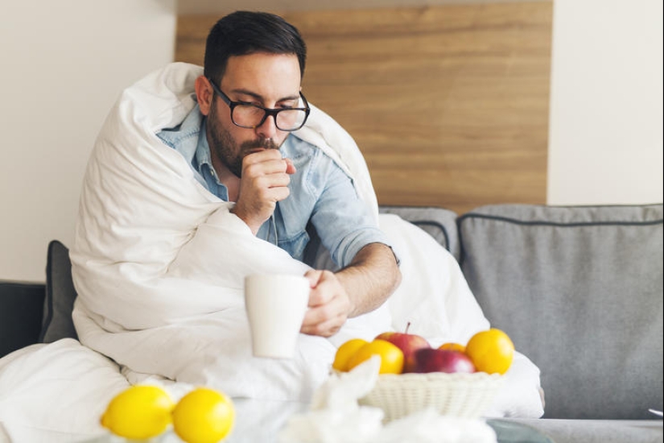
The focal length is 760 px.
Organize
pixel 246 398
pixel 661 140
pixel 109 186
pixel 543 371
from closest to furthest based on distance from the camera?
1. pixel 246 398
2. pixel 109 186
3. pixel 543 371
4. pixel 661 140

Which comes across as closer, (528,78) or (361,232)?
(361,232)

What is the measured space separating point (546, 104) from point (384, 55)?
517mm

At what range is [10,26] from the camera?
1899 mm

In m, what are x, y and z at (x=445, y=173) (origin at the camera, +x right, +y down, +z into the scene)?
(0.35, -0.15, 2.31)

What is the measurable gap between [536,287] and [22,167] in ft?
4.46

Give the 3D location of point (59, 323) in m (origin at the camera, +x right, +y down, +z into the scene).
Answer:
(-0.59, 0.22, 1.65)

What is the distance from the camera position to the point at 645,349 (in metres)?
1.84

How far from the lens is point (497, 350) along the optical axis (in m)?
0.90

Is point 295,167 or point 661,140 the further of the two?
point 661,140

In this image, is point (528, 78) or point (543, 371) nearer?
point (543, 371)

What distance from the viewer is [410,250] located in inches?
72.5

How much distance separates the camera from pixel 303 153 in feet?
5.49

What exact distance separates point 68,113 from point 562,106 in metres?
1.44

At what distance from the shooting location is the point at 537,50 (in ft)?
7.45

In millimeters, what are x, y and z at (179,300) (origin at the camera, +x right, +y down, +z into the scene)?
(-267, 138, 1324)

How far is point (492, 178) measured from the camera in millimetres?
2285

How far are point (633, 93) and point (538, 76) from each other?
27 cm

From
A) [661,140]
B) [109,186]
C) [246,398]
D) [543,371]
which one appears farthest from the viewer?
[661,140]

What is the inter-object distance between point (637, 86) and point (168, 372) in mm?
1648

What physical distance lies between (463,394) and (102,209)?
0.92 metres

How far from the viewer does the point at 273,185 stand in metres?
1.44

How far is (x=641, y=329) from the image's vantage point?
1858 millimetres
